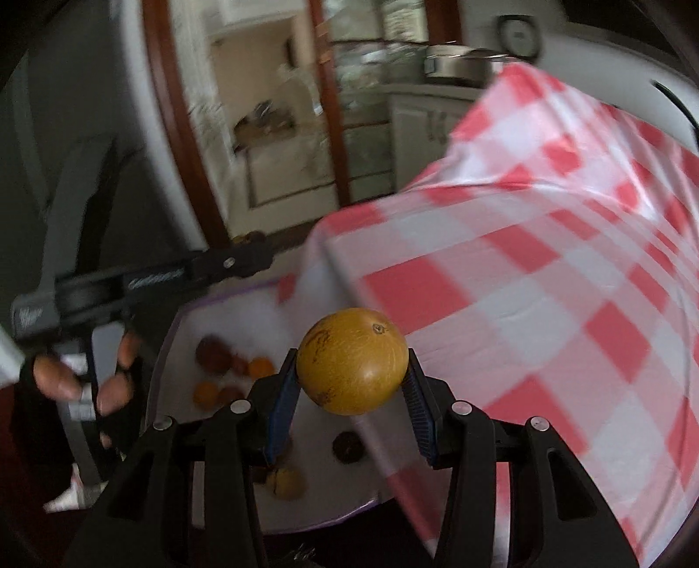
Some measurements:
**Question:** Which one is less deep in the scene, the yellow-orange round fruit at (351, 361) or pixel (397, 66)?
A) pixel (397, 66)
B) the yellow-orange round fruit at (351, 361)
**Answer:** B

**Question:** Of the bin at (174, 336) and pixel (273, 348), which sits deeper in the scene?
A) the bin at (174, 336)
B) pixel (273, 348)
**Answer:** B

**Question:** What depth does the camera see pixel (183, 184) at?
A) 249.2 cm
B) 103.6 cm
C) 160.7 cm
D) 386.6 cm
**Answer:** B

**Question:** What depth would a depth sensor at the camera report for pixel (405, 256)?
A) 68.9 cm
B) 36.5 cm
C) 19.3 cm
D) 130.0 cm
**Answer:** C

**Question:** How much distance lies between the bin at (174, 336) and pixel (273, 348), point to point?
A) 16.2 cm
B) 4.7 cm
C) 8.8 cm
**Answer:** A

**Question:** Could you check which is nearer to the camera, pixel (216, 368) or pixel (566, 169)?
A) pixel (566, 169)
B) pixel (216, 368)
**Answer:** A

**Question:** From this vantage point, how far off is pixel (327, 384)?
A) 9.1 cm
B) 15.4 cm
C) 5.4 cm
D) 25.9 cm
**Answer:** A

